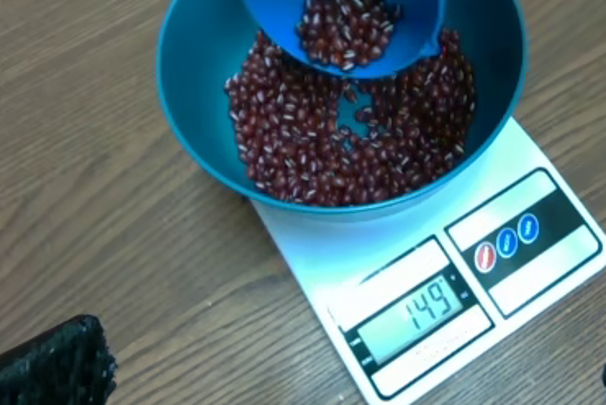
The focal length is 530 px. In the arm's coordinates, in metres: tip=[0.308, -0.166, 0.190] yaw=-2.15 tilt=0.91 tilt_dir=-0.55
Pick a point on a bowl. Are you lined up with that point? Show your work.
Bowl: at (210, 27)
Spot straight below the gripper: (382, 392)
Error right in the image ≈ -0.087 m
Error up in the image ≈ 0.170 m
Image right, in the arm's axes = (cos(yaw), sin(yaw)) = (cos(-2.15), sin(-2.15)) = (-0.547, -0.837)
Image up, in the arm's axes = (-sin(yaw), cos(yaw)) = (0.837, -0.547)
Move = error right * image right + error up * image up = -0.087 * (-0.547, -0.837) + 0.170 * (0.837, -0.547) = (0.190, -0.020) m
Goal = tip + move = (0.308, -0.166) + (0.190, -0.020) = (0.498, -0.186) m
Distance to move = sqrt(0.190^2 + (-0.020)^2) = 0.191 m
Lined up (within 0.02 m)? 0.191 >= 0.02, so no
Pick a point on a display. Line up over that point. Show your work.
Display: at (428, 305)
Spot straight below the gripper: (382, 392)
Error right in the image ≈ 0.023 m
Error up in the image ≈ 0.041 m
Image right, in the arm's axes = (cos(yaw), sin(yaw)) = (cos(-2.15), sin(-2.15)) = (-0.547, -0.837)
Image up, in the arm's axes = (-sin(yaw), cos(yaw)) = (0.837, -0.547)
Move = error right * image right + error up * image up = 0.023 * (-0.547, -0.837) + 0.041 * (0.837, -0.547) = (0.022, -0.042) m
Goal = tip + move = (0.308, -0.166) + (0.022, -0.042) = (0.330, -0.208) m
Distance to move = sqrt(0.022^2 + (-0.042)^2) = 0.047 m
Lined up before moving (within 0.02 m)? 0.047 >= 0.02, so no
